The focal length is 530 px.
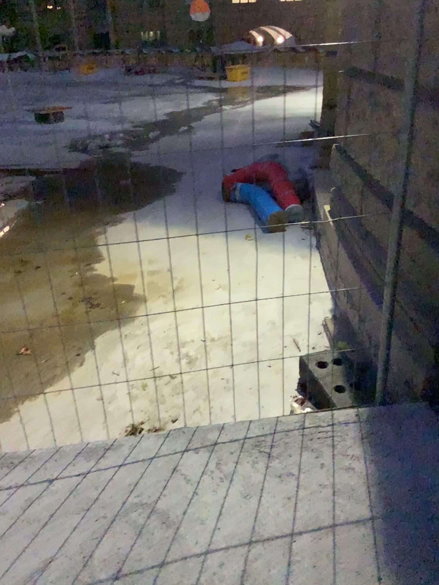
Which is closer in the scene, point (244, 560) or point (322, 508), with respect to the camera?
point (244, 560)

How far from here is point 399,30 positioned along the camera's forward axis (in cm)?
230

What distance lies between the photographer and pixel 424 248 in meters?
2.24

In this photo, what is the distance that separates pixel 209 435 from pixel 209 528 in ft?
1.41

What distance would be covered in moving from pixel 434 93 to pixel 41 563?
2.15 meters

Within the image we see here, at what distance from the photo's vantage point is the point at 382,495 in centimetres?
175

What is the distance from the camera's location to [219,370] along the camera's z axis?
280cm

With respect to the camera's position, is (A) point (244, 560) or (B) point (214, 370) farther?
(B) point (214, 370)

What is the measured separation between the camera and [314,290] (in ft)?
12.5

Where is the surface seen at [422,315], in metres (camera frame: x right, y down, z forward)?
(0.86, 0.10, 2.27)

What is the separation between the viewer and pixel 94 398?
2631 mm

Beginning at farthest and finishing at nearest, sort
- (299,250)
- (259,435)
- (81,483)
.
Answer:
1. (299,250)
2. (259,435)
3. (81,483)

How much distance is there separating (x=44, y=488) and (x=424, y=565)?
1.26 m

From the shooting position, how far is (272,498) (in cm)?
178

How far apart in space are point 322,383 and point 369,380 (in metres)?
0.37

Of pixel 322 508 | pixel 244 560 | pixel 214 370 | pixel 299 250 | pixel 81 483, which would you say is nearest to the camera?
pixel 244 560

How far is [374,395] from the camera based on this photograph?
2.52 metres

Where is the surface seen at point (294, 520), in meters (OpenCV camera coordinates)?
(0.24, 0.72, 1.69)

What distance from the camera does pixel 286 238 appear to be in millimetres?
4629

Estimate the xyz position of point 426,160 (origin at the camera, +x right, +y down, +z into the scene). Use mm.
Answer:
(849, -539, 2165)

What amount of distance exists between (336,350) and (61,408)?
1.37m

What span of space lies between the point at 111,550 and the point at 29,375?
160 centimetres
